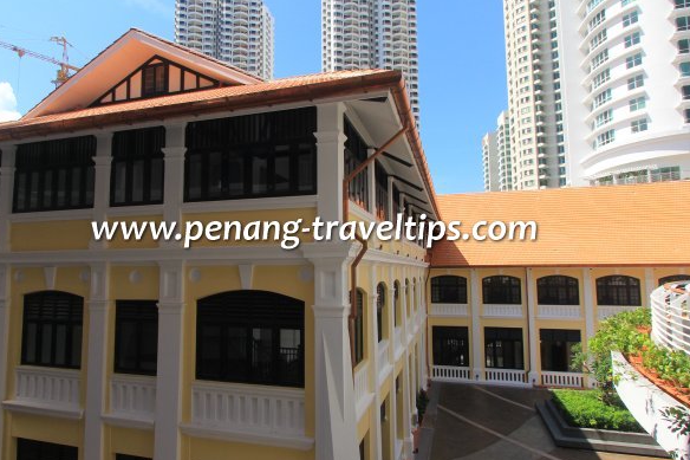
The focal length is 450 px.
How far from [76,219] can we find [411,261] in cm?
1138

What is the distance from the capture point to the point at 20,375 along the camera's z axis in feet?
30.2

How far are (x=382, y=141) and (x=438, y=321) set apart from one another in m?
18.4

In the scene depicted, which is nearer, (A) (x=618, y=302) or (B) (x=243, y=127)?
(B) (x=243, y=127)

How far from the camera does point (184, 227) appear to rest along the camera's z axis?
27.4 feet

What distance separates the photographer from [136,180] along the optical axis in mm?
8988

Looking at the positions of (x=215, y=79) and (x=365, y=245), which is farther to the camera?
(x=215, y=79)

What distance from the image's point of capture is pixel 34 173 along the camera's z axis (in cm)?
979

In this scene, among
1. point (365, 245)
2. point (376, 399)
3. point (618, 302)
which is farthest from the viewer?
point (618, 302)

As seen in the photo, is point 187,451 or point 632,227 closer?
point 187,451

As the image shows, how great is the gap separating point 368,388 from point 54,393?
647 centimetres

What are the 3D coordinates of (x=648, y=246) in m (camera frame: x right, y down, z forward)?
(15.61, 0.85, 24.49)

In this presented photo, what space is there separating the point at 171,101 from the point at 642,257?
23992mm

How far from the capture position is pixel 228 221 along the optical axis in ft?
26.7

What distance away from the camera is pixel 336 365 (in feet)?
24.0

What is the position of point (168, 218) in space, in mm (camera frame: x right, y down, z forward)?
(-3392, -231, 8384)

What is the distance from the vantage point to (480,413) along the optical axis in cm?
2037

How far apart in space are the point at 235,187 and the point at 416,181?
6618mm

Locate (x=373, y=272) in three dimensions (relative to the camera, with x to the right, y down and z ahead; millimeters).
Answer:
(626, 957, 10245)

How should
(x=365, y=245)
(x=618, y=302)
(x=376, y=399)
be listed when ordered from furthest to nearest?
1. (x=618, y=302)
2. (x=376, y=399)
3. (x=365, y=245)

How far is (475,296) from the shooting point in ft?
85.4

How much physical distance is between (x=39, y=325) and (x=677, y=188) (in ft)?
106

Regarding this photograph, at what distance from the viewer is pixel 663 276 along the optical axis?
23.9 metres
